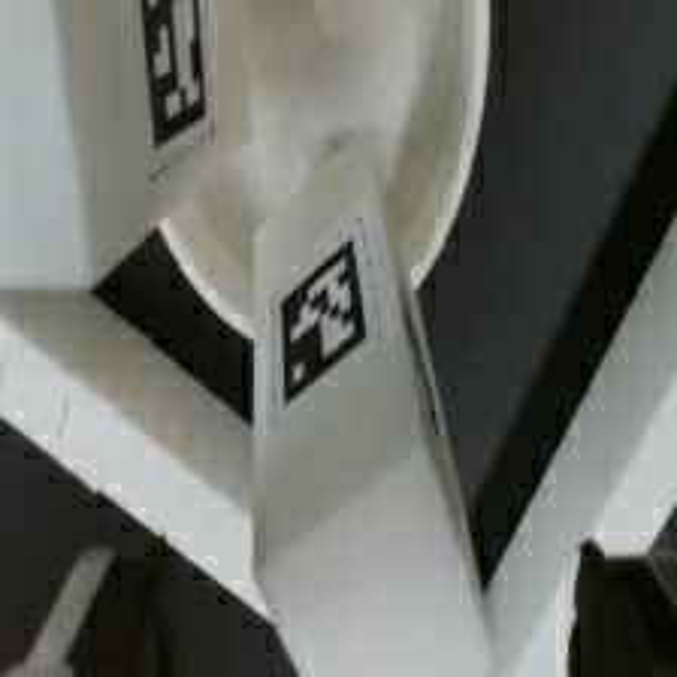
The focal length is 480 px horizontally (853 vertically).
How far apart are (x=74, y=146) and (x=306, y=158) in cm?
9.1

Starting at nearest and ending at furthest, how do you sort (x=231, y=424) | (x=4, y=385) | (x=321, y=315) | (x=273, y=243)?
(x=321, y=315) → (x=273, y=243) → (x=4, y=385) → (x=231, y=424)

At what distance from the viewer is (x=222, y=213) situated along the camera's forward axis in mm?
163

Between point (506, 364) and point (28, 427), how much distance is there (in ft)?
0.560

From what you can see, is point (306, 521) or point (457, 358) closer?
point (306, 521)

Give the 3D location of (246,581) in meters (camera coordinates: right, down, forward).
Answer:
(-0.035, 0.051, 0.174)

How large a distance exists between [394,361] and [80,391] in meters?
0.117

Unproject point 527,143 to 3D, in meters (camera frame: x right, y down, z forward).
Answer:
(0.063, -0.037, 0.164)

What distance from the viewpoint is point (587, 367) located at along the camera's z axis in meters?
0.184

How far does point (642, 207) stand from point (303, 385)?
0.135 meters

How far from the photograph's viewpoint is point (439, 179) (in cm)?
15.2

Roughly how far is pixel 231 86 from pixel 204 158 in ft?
0.057

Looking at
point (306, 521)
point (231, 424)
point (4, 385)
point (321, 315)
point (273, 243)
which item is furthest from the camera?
point (231, 424)

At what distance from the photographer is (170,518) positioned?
0.554 ft

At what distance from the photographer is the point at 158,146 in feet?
0.321

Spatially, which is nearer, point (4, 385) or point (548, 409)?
point (4, 385)

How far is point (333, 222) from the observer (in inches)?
4.70

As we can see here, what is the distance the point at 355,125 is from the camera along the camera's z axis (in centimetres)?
15.7

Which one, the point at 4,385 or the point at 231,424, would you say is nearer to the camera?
the point at 4,385

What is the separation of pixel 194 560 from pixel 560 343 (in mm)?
143

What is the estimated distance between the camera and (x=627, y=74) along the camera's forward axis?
0.158 metres

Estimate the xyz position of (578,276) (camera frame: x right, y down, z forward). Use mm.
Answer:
(86, -12, 176)

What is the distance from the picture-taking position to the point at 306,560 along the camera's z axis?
0.087 meters
